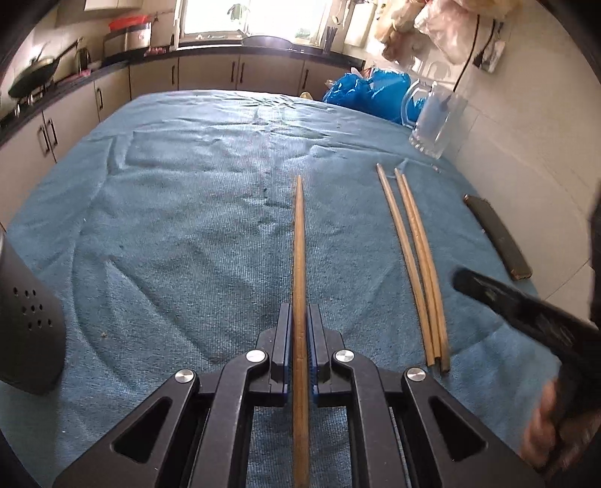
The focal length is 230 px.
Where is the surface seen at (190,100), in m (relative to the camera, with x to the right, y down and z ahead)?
(-0.197, -0.274, 0.321)

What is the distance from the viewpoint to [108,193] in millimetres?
153

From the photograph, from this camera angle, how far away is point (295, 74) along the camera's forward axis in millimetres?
1043

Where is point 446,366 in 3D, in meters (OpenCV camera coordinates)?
(0.102, 0.081, 0.120)

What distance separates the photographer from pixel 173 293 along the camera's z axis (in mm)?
119

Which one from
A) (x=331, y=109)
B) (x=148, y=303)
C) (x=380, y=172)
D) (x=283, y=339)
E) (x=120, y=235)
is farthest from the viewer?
(x=331, y=109)

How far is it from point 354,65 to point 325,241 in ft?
4.588

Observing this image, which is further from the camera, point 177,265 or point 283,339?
point 177,265

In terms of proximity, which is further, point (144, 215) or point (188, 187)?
point (188, 187)

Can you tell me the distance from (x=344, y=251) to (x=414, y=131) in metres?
0.389

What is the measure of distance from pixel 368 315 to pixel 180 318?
0.114m

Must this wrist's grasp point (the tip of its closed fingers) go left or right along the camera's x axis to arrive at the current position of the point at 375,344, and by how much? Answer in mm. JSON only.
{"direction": "right", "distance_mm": 47}

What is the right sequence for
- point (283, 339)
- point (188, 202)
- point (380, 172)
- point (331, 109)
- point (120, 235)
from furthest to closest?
point (331, 109) > point (380, 172) > point (188, 202) > point (120, 235) > point (283, 339)

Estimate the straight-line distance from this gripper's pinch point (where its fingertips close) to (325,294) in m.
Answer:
0.022

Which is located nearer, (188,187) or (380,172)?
(188,187)

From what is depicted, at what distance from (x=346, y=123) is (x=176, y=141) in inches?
11.30

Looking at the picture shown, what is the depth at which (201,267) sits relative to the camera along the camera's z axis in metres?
0.135

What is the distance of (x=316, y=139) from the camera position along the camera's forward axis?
28.2cm

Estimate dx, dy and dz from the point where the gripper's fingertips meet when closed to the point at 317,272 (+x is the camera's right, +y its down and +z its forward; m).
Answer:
(0.013, -0.020, 0.022)

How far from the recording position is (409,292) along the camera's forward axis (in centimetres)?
15.8

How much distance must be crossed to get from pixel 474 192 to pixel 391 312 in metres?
0.370

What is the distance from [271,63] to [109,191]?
51.05 inches

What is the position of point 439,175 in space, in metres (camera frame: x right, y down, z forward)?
(0.238, -0.126, 0.322)

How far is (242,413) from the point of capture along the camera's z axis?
1.96 inches

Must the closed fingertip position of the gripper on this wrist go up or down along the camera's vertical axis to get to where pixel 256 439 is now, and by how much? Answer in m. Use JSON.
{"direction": "down", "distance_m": 0.056}

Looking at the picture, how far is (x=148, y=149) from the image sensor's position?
20.4cm

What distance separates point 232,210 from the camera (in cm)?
17.0
